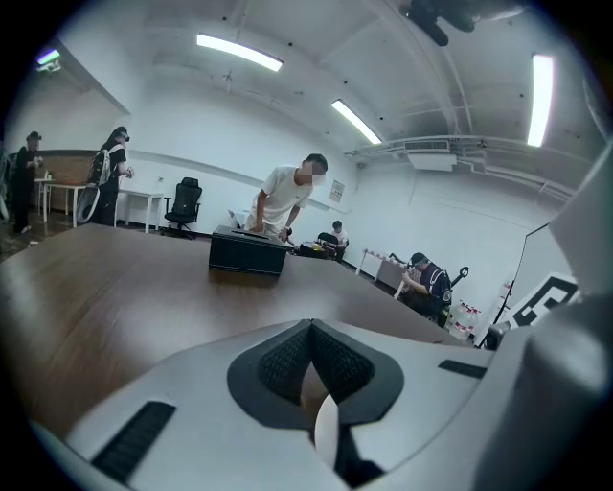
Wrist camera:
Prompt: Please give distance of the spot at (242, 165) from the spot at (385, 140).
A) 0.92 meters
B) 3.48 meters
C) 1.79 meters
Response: B)

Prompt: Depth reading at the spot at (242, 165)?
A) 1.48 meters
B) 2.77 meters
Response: B)

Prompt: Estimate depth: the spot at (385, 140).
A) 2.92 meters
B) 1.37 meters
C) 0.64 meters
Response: A)

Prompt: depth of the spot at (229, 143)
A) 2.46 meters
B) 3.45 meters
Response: A)

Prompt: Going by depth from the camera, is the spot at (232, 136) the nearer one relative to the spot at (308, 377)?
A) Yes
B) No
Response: B)

